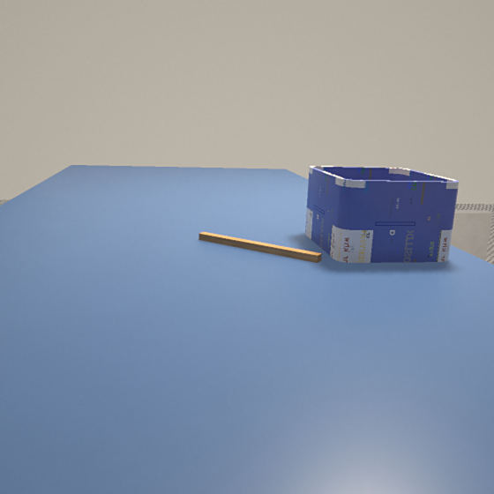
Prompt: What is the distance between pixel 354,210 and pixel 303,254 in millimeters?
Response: 65 millimeters

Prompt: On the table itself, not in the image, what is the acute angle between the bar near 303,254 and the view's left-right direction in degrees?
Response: 33 deg

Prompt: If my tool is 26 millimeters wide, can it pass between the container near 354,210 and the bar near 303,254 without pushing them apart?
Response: Nope

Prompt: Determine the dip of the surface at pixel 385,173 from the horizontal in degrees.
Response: 90 deg

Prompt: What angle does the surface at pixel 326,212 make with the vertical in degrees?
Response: 0 deg

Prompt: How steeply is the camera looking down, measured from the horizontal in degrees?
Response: 14 deg

